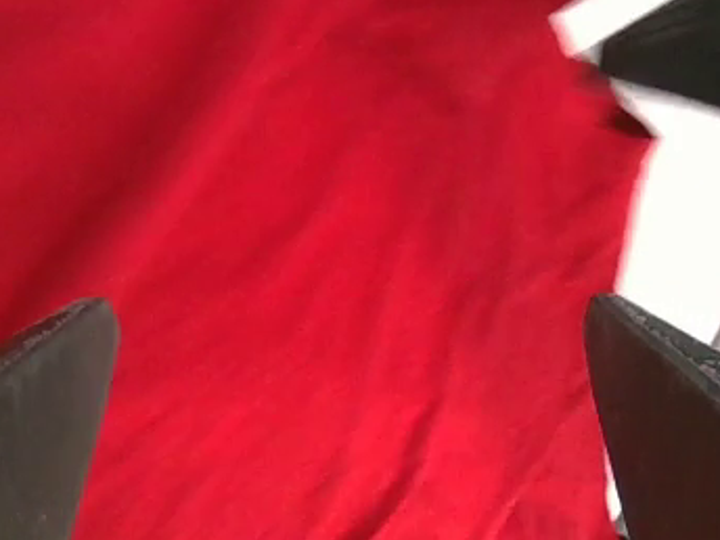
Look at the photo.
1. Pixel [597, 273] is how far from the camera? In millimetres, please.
451 mm.
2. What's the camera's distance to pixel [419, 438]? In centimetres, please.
35.8 cm.
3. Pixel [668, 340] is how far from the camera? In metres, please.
0.118 m.
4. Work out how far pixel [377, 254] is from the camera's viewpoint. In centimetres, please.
31.9 cm.
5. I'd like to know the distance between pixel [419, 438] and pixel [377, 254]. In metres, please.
0.090 m.
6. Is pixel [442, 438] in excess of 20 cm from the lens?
Yes.
